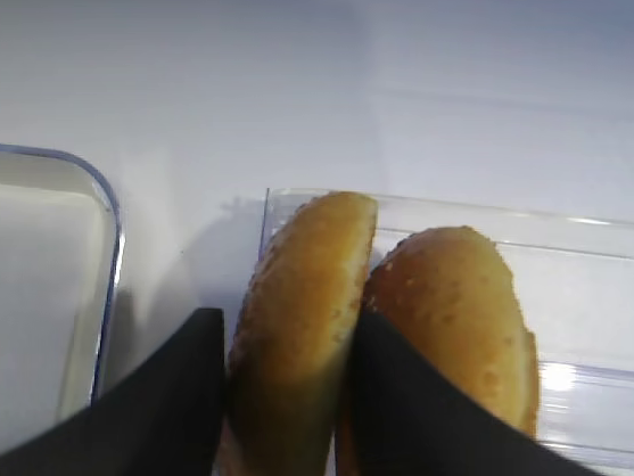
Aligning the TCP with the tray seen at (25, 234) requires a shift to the left.
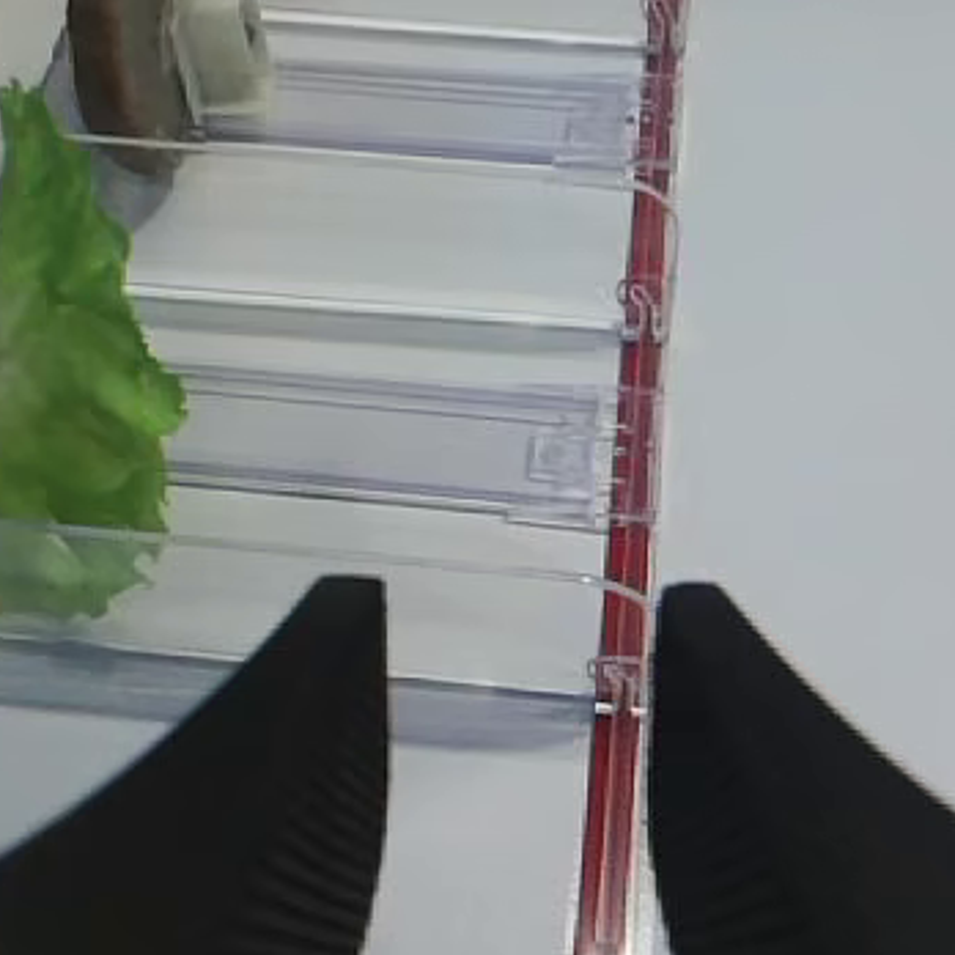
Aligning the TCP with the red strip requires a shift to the right.
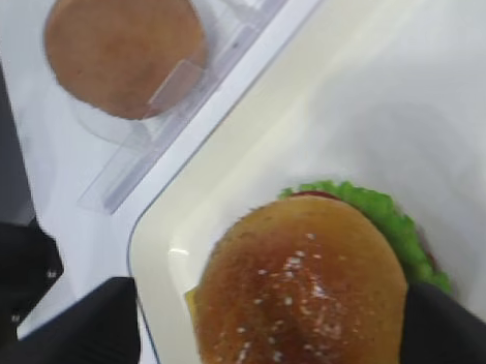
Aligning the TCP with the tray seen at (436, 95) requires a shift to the right.
